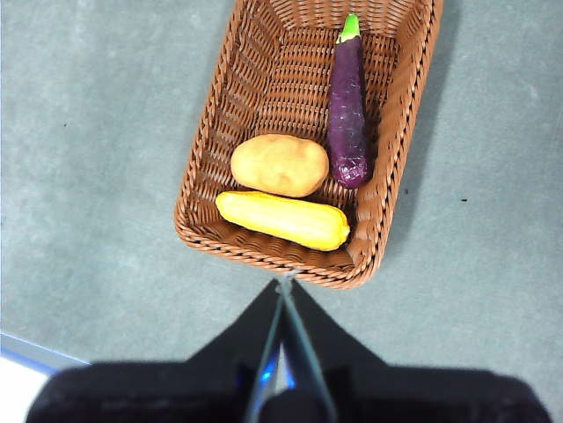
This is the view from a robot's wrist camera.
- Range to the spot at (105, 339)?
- 0.42 m
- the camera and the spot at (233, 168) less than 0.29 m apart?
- No
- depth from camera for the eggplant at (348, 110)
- 0.36 m
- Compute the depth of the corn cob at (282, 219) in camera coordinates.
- 0.36 m
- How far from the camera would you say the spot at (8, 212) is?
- 0.47 m
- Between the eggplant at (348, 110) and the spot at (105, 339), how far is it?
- 0.34 m
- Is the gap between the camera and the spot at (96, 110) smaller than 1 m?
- Yes
